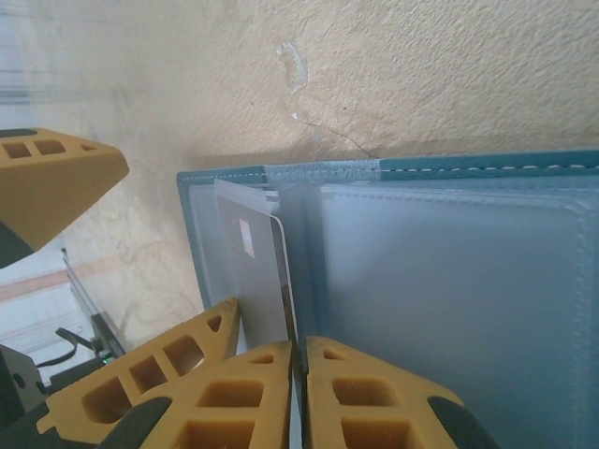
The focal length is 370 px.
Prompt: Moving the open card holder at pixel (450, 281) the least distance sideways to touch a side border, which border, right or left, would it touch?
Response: right

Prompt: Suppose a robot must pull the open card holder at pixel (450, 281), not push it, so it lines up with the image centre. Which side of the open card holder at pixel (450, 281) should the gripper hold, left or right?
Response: left

